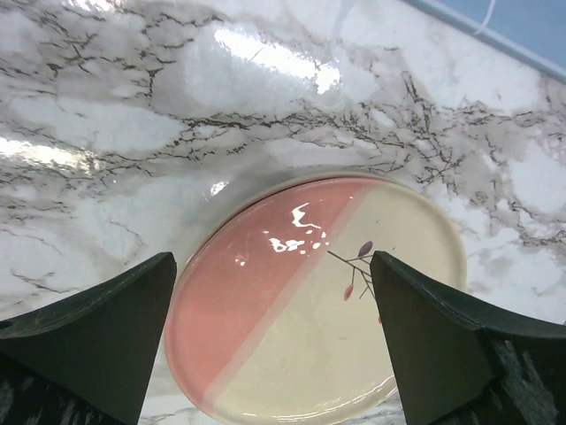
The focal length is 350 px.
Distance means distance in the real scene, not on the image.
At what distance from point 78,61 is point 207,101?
60 millimetres

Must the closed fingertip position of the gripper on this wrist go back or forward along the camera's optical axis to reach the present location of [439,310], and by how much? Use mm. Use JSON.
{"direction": "back", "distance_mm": 66}

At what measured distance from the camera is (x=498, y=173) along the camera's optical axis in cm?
25.0

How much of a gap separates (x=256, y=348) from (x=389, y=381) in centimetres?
13.4

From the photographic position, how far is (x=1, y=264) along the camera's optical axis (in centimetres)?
18.5

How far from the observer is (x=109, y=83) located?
0.163 metres

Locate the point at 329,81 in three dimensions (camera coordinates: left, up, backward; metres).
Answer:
(-0.024, 0.073, -0.190)

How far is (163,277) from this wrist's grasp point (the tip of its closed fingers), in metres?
0.044

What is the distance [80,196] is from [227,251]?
0.270 feet

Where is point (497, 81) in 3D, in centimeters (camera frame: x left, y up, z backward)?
(-13.5, 8.4, -21.8)

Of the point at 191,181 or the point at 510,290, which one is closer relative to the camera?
the point at 191,181

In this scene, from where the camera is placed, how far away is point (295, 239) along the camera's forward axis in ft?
0.677

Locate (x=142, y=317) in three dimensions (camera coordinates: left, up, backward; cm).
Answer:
(4.8, -3.5, -11.6)

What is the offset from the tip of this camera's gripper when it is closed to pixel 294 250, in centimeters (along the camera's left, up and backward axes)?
(-1.2, -0.2, -6.0)

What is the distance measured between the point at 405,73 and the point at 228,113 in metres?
0.105

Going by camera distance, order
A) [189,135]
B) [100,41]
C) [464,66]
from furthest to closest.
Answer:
[464,66]
[189,135]
[100,41]

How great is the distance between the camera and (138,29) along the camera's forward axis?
0.157m

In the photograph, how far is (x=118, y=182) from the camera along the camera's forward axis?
18.3 cm

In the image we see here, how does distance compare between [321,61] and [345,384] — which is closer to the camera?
[321,61]

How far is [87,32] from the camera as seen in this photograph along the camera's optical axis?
153mm

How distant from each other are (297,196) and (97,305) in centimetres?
12.1

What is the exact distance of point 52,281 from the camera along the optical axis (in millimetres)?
196

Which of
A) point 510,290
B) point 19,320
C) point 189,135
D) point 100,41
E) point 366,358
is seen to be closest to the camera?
point 19,320

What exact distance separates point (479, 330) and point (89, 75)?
181 millimetres

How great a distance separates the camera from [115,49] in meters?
0.158

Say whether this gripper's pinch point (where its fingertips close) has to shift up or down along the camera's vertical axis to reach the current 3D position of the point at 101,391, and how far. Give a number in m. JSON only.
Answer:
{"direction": "down", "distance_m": 0.027}

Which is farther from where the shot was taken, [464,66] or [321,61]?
[464,66]
